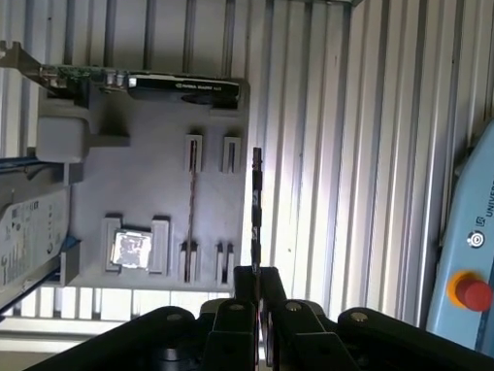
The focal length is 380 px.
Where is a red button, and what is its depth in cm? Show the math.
Pixel: (474, 292)
Edges: (470, 308), (477, 279)
Apparent size = sqrt((477 - 470)^2 + (308 - 279)^2) = 30 px
Real size: about 2.8 cm
Depth = focal length * real size / apparent size = 380 * 2.8 / 30 = 35.5 cm
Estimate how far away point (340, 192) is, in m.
0.398
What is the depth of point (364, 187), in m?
0.400
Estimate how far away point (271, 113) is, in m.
0.389
